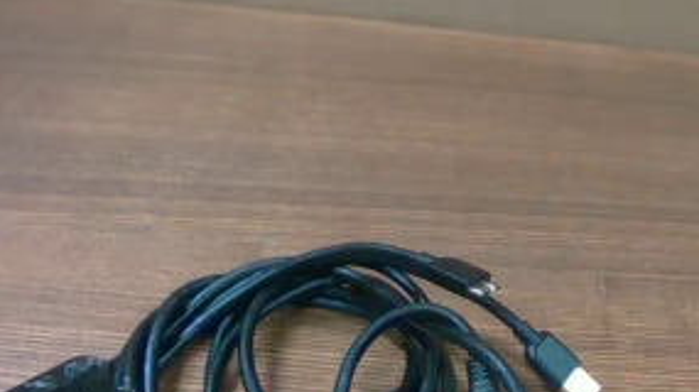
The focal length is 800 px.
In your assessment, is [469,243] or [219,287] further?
[469,243]

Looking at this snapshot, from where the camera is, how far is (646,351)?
33.2cm

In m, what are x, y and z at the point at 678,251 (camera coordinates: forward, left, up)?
(0.388, -0.167, -0.029)

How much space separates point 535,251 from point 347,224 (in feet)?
0.309

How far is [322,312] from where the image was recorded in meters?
0.354

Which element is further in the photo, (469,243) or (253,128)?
(253,128)

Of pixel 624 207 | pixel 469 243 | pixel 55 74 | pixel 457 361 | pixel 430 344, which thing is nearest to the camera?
pixel 430 344

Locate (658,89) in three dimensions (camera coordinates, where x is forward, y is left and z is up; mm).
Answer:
(535, -219, 75)

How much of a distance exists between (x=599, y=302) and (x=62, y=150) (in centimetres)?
28.8

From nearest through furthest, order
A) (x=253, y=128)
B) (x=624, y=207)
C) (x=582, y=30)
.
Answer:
1. (x=624, y=207)
2. (x=253, y=128)
3. (x=582, y=30)

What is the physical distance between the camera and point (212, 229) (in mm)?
401

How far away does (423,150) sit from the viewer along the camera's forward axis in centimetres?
46.0

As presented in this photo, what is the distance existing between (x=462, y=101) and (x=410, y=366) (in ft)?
0.810

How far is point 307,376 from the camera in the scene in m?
0.326

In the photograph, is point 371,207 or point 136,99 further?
point 136,99

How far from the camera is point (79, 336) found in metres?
0.344

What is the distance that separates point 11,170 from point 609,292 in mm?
302

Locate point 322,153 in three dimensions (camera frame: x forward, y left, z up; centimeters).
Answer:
(45.8, 1.3, 2.5)

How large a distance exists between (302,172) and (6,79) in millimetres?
201

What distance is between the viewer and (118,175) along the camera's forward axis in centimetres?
43.7

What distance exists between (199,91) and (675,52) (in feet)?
1.168

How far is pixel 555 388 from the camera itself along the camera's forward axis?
1.026ft

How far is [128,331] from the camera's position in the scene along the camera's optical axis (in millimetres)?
346
